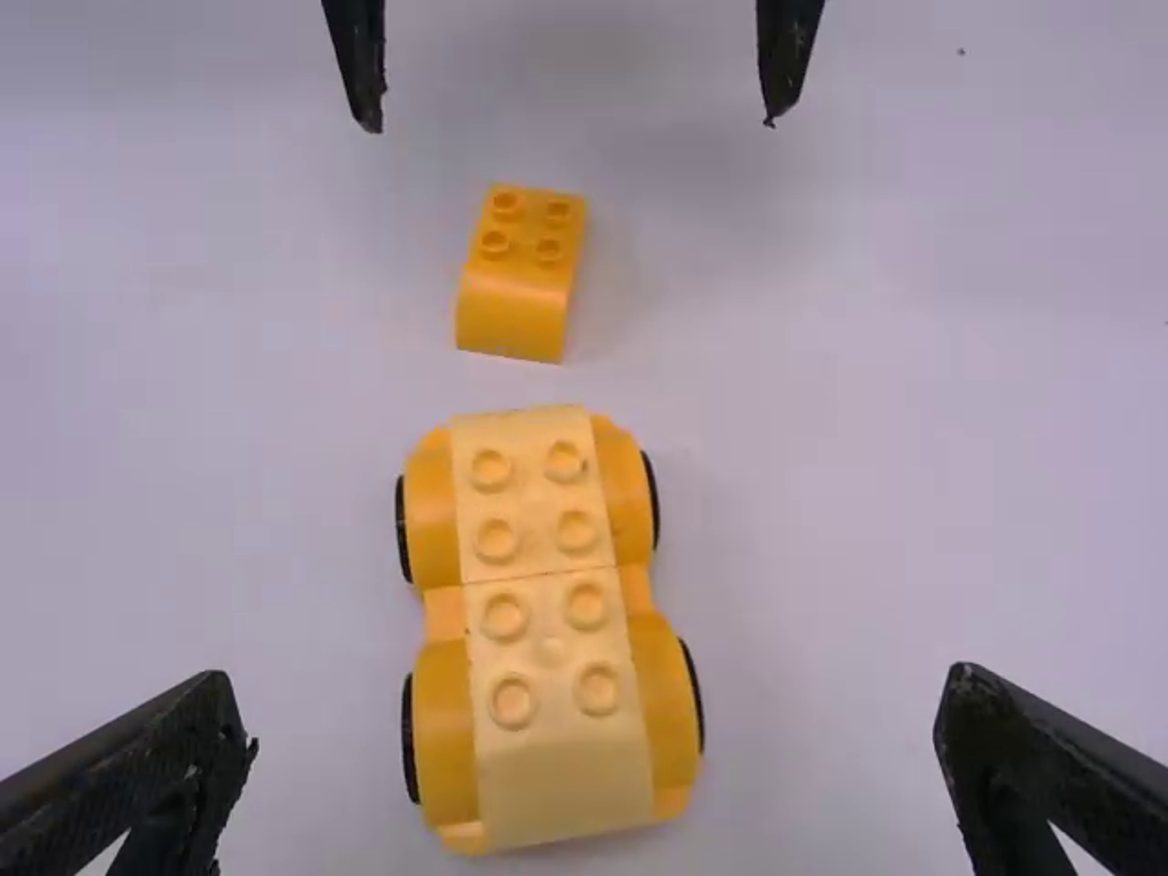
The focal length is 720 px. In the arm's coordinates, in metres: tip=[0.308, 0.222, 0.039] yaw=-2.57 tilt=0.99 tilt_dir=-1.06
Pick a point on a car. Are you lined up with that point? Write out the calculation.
Car: at (548, 628)
Spot straight below the gripper: (573, 756)
Offset right in the image: about -0.006 m
Offset up in the image: about 0.023 m
Image right, in the arm's axes = (cos(yaw), sin(yaw)) = (cos(-2.57), sin(-2.57)) = (-0.841, -0.541)
Image up, in the arm's axes = (-sin(yaw), cos(yaw)) = (0.541, -0.841)
Move = offset right * image right + offset up * image up = -0.006 * (-0.841, -0.541) + 0.023 * (0.541, -0.841) = (0.017, -0.016) m
Goal = tip + move = (0.308, 0.222) + (0.017, -0.016) = (0.325, 0.206) m
Length of the move = sqrt(0.017^2 + (-0.016)^2) = 0.023 m
Lined up (within 0.02 m)? 0.023 >= 0.02, so no
